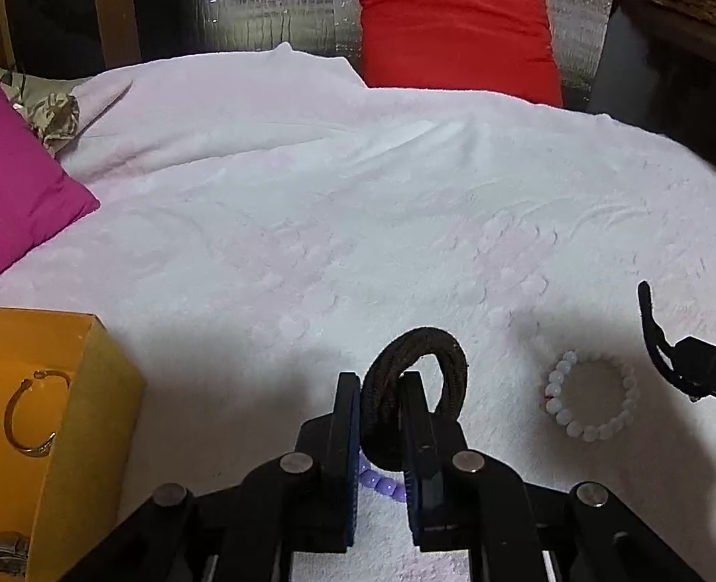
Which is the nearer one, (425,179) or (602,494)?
(602,494)

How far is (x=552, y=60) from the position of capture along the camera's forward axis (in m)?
0.66

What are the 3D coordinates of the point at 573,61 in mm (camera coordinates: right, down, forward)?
(527, -565, 785)

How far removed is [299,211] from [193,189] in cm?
13.3

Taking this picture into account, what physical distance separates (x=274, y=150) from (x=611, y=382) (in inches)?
15.77

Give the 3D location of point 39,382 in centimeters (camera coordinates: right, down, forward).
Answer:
(-21.4, 6.2, 20.7)

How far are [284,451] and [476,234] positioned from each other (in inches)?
8.61

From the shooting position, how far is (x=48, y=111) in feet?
1.19

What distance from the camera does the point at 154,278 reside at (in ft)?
0.94

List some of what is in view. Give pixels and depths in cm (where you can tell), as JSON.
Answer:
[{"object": "purple bead bracelet", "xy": [384, 486]}, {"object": "orange box", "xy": [87, 394], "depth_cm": 15.5}, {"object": "white bedspread", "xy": [373, 195], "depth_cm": 35.6}, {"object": "white bead bracelet", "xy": [599, 432]}, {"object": "red cushion", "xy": [453, 23], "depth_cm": 62.9}, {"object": "thick dark brown hair tie", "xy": [419, 348]}]

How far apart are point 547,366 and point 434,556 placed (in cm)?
13.2

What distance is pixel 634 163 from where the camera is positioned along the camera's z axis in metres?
0.45

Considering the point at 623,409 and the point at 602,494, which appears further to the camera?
the point at 623,409

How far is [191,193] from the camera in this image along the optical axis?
1.246 ft

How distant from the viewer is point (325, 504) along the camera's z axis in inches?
2.80

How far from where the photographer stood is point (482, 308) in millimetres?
262

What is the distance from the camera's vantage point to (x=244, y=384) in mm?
224

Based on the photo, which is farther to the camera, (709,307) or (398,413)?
(709,307)
